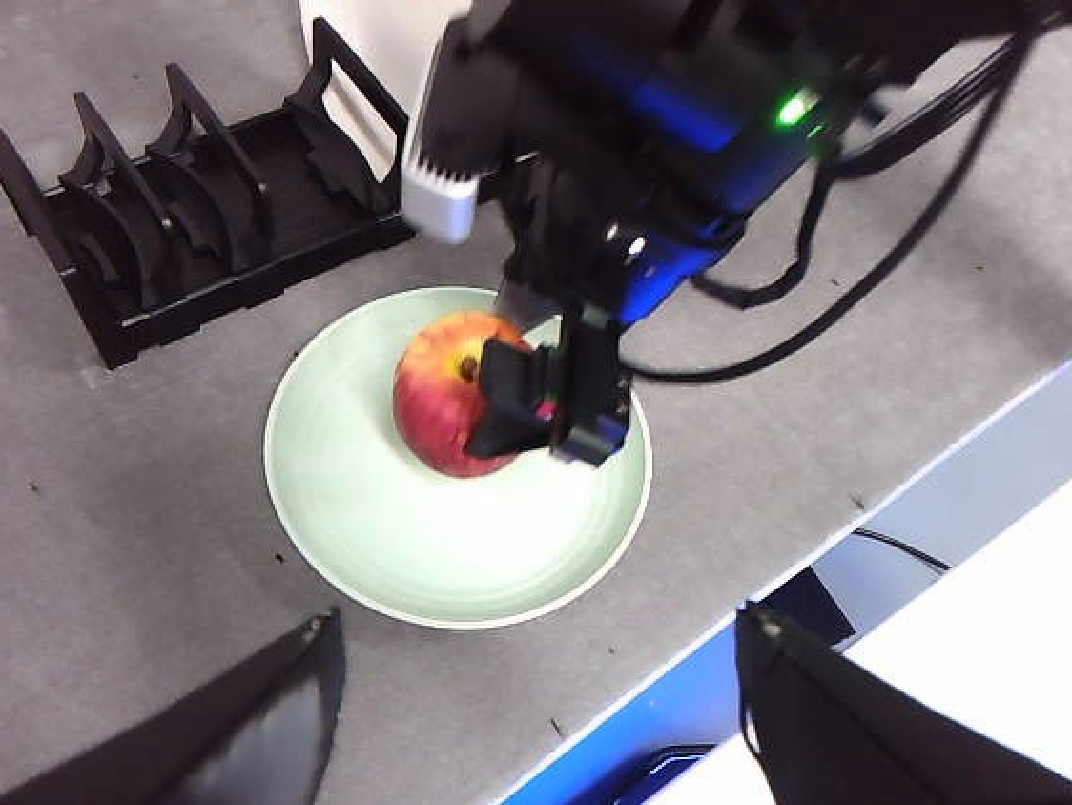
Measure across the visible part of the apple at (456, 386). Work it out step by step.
Actual size ≈ 8.0 cm
Endpoints: (445, 472), (466, 311)
Apparent size = sqrt((466 - 445)^2 + (472 - 311)^2) = 162 px
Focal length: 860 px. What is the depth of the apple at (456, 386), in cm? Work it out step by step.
Distance = focal length * actual size / apparent size = 860 * 8.0 / 162 = 42.5 cm
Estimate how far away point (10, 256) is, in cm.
48.7
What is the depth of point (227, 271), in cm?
48.4
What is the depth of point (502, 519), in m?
0.451
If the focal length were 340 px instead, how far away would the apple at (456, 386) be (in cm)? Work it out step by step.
Distance = focal length * actual size / apparent size = 340 * 8.0 / 162 = 16.8 cm
